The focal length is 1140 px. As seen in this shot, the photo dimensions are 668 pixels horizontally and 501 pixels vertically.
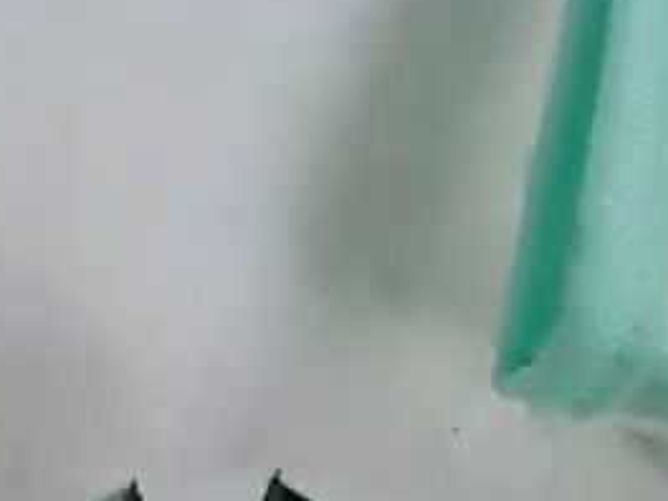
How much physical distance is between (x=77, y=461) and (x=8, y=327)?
2.4 cm

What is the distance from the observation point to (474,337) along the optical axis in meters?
0.189

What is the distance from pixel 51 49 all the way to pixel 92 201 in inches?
1.09

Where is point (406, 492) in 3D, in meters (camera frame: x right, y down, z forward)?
(0.011, 0.038, 0.182)

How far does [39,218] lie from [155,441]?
0.041 m

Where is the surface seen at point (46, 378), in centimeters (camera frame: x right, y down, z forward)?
(-4.6, 2.0, 17.8)

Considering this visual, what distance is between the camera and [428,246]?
7.50 inches

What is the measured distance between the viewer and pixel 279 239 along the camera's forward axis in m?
0.187

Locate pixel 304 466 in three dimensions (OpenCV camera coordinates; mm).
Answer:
(-5, 34, 180)

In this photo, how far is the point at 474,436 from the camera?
0.185 m

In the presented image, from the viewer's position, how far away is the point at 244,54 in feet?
0.639

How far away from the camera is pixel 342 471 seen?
0.181 metres

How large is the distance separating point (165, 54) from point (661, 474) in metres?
0.106

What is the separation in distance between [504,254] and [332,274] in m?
0.029

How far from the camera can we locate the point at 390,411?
0.602ft

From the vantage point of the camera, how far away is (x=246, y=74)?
194 mm

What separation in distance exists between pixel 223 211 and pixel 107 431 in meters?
0.040

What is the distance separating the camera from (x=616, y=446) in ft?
0.618
